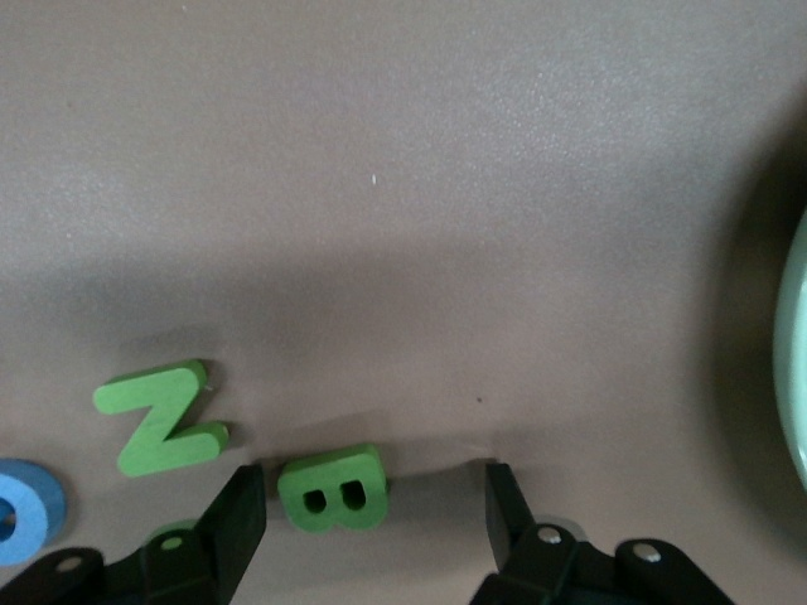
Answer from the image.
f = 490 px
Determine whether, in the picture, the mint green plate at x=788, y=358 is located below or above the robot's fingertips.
above
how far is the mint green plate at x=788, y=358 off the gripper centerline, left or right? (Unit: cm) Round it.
right by 10 cm
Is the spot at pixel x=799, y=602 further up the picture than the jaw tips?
no
